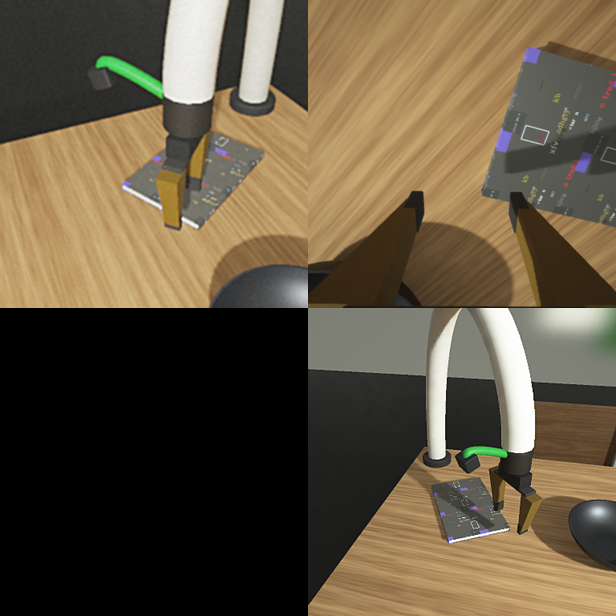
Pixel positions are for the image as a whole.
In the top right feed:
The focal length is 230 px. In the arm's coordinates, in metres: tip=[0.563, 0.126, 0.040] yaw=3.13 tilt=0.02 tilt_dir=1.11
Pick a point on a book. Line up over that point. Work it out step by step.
Book: pixel (605, 145)
Spot straight below the gripper: (467, 174)
Offset right in the picture ≈ 0.126 m
Offset up in the picture ≈ 0.035 m
Picture right, in the arm's axes = (cos(yaw), sin(yaw)) = (cos(3.13), sin(3.13)) = (-1.000, 0.012)
Picture up, in the arm's axes = (-sin(yaw), cos(yaw)) = (-0.012, -1.000)
Move = offset right × picture right + offset up × picture up = 0.126 × (-1.000, 0.012) + 0.035 × (-0.012, -1.000) = (-0.126, -0.033) m
Target = tip + move = (0.563, 0.126) + (-0.126, -0.033) = (0.437, 0.093) m
Distance to move = √((-0.126)² + (-0.033)²) = 0.130 m
Lined up before moving (within 0.02 m)? 0.130 ≥ 0.02, so no
